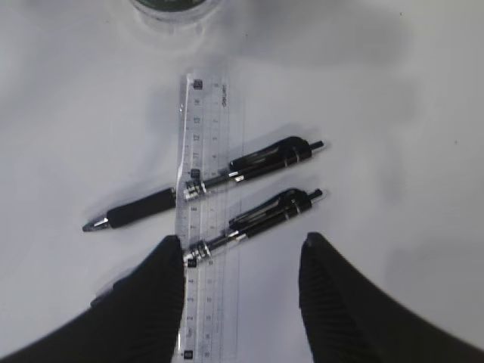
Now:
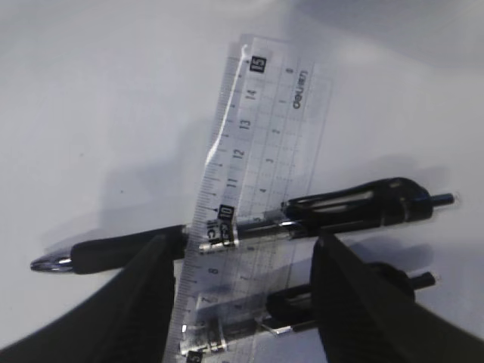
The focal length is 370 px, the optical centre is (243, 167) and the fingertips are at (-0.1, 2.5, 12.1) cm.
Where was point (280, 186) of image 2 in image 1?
[223, 152]
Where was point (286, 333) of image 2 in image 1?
[244, 239]
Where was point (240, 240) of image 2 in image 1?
[206, 189]
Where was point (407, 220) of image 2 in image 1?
[299, 160]
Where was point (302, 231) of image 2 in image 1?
[242, 178]
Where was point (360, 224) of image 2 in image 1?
[274, 166]
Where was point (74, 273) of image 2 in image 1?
[110, 228]
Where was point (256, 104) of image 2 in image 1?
[201, 108]
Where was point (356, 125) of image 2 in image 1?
[262, 110]
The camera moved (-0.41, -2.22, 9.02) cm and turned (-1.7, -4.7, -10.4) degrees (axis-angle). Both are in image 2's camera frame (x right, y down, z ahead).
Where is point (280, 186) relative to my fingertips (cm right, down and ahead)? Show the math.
Same point in image 1: (223, 152)
Lens distortion: small
Without the rotation = (223, 152) rotated by (1.7, 4.7, 10.4) degrees = (257, 140)
Parallax in y = 140 - 186 = -46 px
Pixels from centre = 140 - 167 = -27 px
Depth = (focal length * move down - pixels from centre * move ahead) / parallax = (370 * (-2.22) - (-27) * 9.02) / (-46) = (-821.4 - (-243.54)) / (-46) = -577.86 / (-46) = 12.6 cm
Right of the camera = (x - centre x) * depth / focal length = (280 - 243) * 12.6 / 370 = 1.3 cm
Down from the camera = (y - centre y) * depth / focal length = (186 - 167) * 12.6 / 370 = 0.6 cm
Offset = (right, down, depth) - fingertips = (1.3, 0.6, 12.6) - (-0.1, 2.5, 12.1) = (1.4, -1.9, 0.5) cm
Between the fingers? maybe
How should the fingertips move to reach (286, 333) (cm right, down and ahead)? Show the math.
Same point in image 1: (244, 239)
Lens distortion: small
Without the rotation = (244, 239) rotated by (1.7, 4.7, 10.4) degrees = (262, 230)
Parallax in y = 230 - 333 = -103 px
Pixels from centre = 230 - 167 = 63 px
Depth = (focal length * move down - pixels from centre * move ahead) / parallax = (370 * (-2.22) - 63 * 9.02) / (-103) = (-821.4 - 568.26) / (-103) = -1389.66 / (-103) = 13.5 cm
Right of the camera = (x - centre x) * depth / focal length = (286 - 243) * 13.5 / 370 = 1.6 cm
Down from the camera = (y - centre y) * depth / focal length = (333 - 167) * 13.5 / 370 = 6.1 cm
Offset = (right, down, depth) - fingertips = (1.6, 6.1, 13.5) - (-0.1, 2.5, 12.1) = (1.7, 3.6, 1.4) cm
Between the fingers? no
